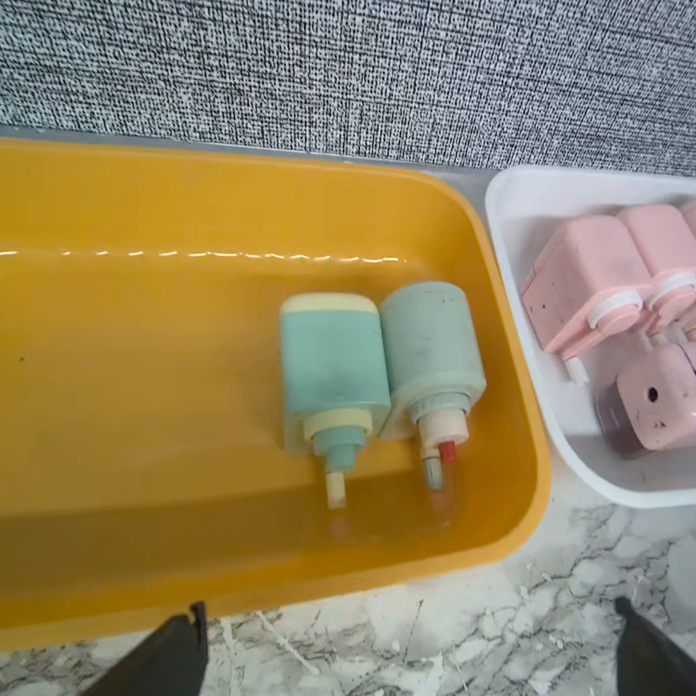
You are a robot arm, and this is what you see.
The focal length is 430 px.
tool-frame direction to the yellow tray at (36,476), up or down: down
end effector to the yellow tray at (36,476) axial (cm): 12.9
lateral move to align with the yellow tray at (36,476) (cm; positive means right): -20.0
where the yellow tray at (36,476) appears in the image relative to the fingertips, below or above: above
